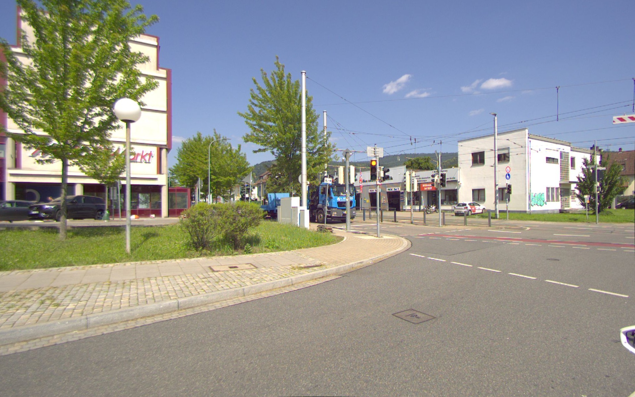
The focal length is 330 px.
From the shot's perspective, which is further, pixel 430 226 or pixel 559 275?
pixel 430 226

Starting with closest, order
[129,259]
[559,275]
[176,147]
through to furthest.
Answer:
[559,275]
[129,259]
[176,147]

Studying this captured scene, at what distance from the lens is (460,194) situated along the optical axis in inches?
1613

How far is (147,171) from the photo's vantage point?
34.4m

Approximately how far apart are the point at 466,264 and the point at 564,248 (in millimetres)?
5426

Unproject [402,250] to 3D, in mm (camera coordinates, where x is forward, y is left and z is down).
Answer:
(9487, -2394, 1397)

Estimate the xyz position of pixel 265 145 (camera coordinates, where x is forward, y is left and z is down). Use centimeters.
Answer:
(2421, 404, -397)

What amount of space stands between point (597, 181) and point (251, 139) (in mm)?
31597

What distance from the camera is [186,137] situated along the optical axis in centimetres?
5190

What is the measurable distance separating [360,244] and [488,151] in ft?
111

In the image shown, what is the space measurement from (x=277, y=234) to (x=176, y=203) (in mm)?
29552

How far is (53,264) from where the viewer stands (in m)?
6.60

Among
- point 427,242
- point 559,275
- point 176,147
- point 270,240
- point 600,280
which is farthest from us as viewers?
point 176,147

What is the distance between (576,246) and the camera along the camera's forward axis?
10.9 meters

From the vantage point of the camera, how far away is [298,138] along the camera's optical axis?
24995 mm

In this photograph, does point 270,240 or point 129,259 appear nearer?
point 129,259

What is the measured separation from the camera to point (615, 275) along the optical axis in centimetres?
676

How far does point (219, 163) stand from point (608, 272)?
3545cm

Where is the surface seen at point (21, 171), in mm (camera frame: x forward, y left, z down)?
(29253, 26788, -2570)

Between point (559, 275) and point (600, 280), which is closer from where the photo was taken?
point (600, 280)

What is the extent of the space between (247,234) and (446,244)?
651 centimetres

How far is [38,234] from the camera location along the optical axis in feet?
29.1

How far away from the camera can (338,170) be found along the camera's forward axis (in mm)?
16908
